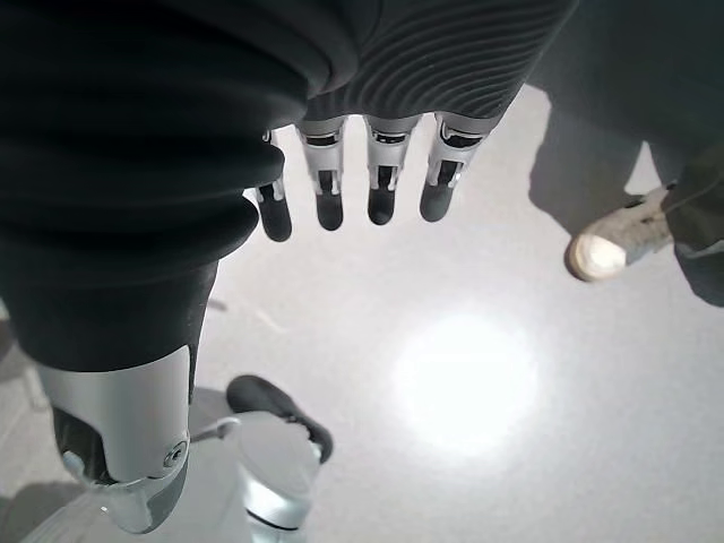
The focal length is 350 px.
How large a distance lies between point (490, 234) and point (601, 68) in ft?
1.50

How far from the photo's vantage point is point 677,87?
29.09 inches

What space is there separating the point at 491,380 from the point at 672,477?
34.9 centimetres

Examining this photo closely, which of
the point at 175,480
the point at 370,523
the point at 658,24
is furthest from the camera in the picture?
the point at 658,24

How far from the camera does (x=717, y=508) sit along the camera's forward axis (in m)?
0.59

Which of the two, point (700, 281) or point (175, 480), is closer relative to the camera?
point (175, 480)

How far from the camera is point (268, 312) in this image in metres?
0.61

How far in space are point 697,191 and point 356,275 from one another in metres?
0.51

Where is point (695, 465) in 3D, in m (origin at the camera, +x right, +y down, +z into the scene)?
(0.588, 0.331, 0.602)

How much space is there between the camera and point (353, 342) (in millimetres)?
606

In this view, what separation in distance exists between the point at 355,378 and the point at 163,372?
553mm

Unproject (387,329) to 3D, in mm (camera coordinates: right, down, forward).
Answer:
(52, 96, 613)

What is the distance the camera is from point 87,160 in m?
0.04

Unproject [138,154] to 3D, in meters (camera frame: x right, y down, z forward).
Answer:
(-0.028, -0.015, 0.044)

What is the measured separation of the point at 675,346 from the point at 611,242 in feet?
0.77

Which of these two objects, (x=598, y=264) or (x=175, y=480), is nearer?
(x=175, y=480)

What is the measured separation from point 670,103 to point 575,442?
2.375 feet

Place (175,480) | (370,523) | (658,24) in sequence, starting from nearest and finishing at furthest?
(175,480)
(370,523)
(658,24)

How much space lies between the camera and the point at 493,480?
1.884 ft

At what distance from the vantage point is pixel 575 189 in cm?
68.5

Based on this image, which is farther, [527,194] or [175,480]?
[527,194]

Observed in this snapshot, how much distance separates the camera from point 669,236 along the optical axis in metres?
0.57

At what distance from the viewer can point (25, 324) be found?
51mm
